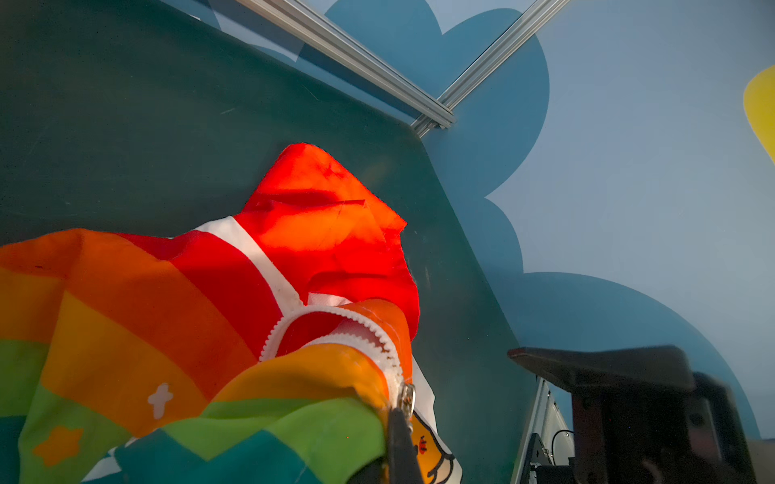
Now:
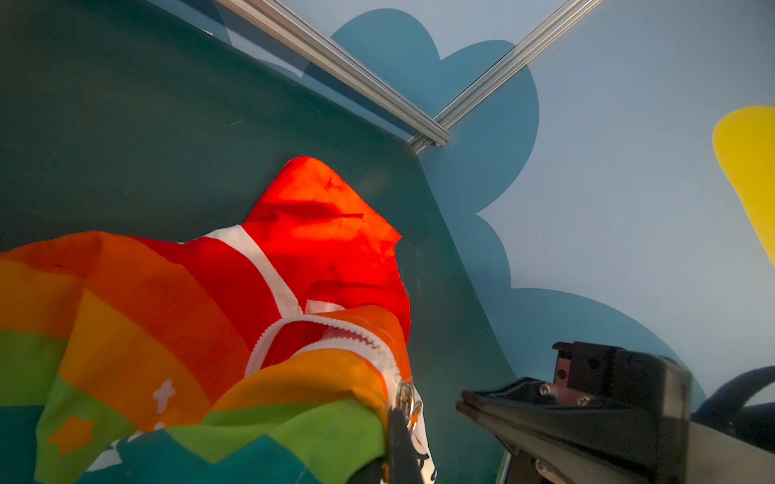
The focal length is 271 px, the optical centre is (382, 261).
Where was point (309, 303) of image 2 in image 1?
[311, 296]
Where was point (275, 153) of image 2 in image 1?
[270, 142]
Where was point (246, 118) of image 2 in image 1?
[238, 106]
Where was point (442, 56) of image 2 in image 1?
[444, 29]
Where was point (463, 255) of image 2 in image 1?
[472, 241]
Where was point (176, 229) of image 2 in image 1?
[167, 224]
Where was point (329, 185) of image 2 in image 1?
[329, 173]
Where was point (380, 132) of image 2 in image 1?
[382, 117]
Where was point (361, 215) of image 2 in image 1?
[362, 202]
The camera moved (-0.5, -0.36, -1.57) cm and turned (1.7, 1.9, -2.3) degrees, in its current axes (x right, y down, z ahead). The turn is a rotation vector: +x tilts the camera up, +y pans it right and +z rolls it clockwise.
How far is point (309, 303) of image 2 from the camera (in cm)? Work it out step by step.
Match in image 1: (311, 296)
Lens distortion: small
Corrected for the turn = (311, 296) rotated by (-1.7, -1.9, 2.3) degrees = (299, 301)
Shift in x = 299 − 309 = -10 px
Pixels from centre = 299 − 382 = -83 px
Depth = (focal length × move right − pixels from centre × move ahead) / shift = (271 × (-0.5) − (-83) × (-1.57)) / (-10) = (-135.5 − 130.31) / (-10) = -265.81 / (-10) = 26.6 cm
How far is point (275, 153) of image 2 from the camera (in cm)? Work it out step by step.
Match in image 1: (270, 142)
Lens distortion: small
Corrected for the turn = (270, 142) rotated by (-1.7, -1.9, 2.3) degrees = (266, 145)
Shift in x = 266 − 275 = -9 px, too small to triangulate
Estimated depth ≈ 34.0 cm
